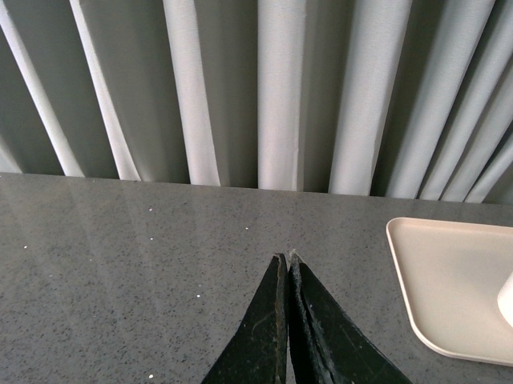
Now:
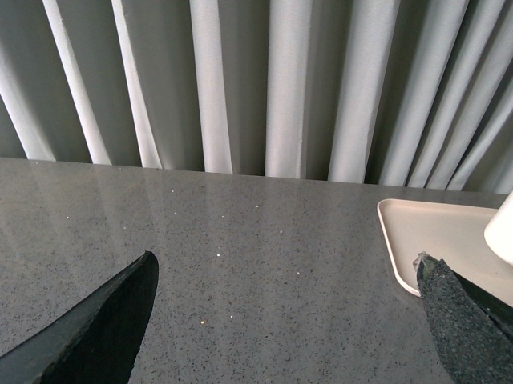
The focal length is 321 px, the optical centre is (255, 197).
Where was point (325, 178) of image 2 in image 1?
[326, 190]
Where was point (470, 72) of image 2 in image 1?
[500, 68]
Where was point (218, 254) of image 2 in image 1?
[198, 295]
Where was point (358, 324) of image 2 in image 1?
out of view
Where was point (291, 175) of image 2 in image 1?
[286, 187]
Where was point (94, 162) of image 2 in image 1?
[66, 174]
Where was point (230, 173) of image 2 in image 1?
[217, 185]
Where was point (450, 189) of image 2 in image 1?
[468, 201]
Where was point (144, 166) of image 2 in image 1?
[121, 178]
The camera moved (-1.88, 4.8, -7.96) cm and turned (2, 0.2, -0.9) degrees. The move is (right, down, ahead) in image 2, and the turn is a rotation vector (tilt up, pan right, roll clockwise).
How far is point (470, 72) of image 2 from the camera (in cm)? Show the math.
In image 1: (500, 68)
Lens distortion: small
Corrected for the turn = (500, 68) rotated by (-2, -0.2, 0.9) degrees = (497, 85)
Shift in x = 497 - 470 = 27 px
Pixels from centre = 497 - 255 = 242 px
Depth = (focal length × move right - pixels from centre × move ahead) / shift = (321 × (-1.88) - 242 × (-7.96)) / 27 = (-603.48 - (-1926.32)) / 27 = 1322.84 / 27 = 49.0 cm
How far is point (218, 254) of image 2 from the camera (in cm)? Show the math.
In image 1: (198, 295)
Lens distortion: small
Corrected for the turn = (198, 295) rotated by (-2, -0.2, 0.9) degrees = (195, 307)
Shift in y = 307 - 254 = 53 px
Pixels from centre = 307 - 197 = 110 px
Depth = (focal length × move down - pixels from centre × move ahead) / shift = (321 × 4.8 - 110 × (-7.96)) / 53 = (1540.8 - (-875.6)) / 53 = 2416.4 / 53 = 45.6 cm
